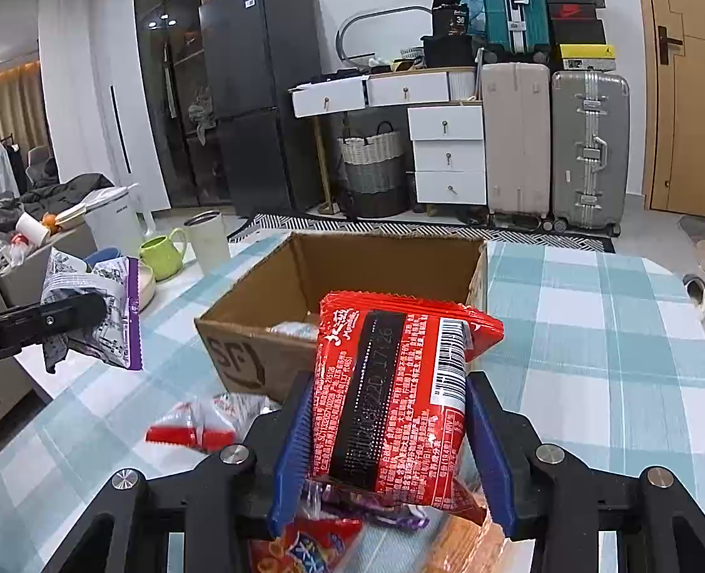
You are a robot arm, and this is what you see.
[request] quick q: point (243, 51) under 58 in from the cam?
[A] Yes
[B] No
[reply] B
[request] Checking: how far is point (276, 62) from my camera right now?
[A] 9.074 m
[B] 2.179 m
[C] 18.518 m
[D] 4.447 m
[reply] B
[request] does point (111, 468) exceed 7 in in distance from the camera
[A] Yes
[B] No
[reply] A
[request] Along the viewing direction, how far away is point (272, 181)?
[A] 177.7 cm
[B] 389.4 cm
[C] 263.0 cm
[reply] C
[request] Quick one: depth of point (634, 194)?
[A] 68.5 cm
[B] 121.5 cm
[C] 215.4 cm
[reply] C
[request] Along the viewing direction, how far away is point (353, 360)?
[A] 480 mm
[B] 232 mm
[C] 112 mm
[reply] C
